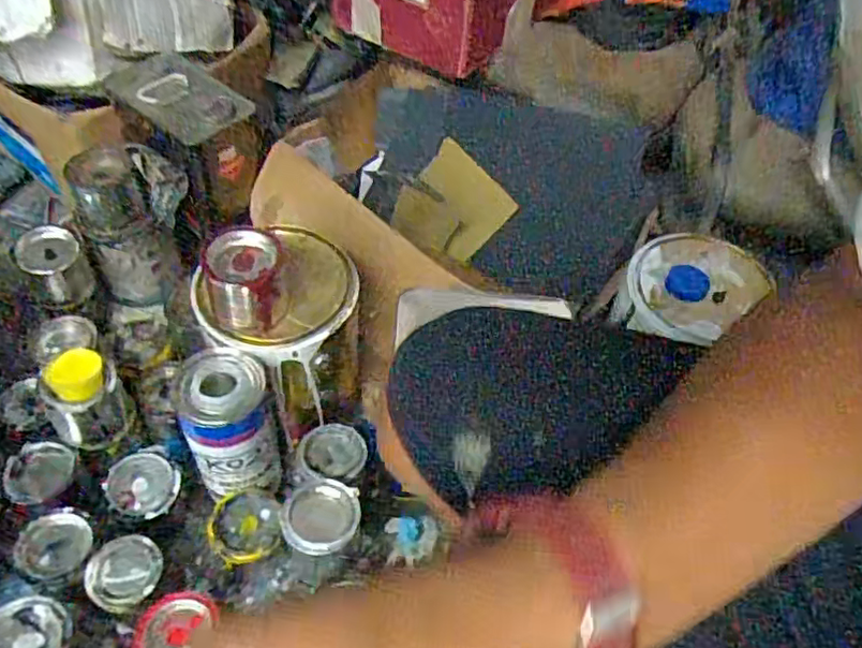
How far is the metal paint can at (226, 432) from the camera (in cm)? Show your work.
Edge pixels: (210, 349), (239, 491)
Real size ≈ 14.1 cm
Size in the image = √((239 - 210)² + (491 - 349)²) = 145 px
Focal length ≈ 670 px
Depth = focal length · real size / size in the image = 670 · 14.1 / 145 = 65.2 cm
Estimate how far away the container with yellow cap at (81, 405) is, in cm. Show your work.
Edge pixels: (60, 354), (111, 447)
Real size ≈ 10.8 cm
Size in the image = √((111 - 60)² + (447 - 354)²) = 106 px
Depth = focal length · real size / size in the image = 670 · 10.8 / 106 = 68.3 cm
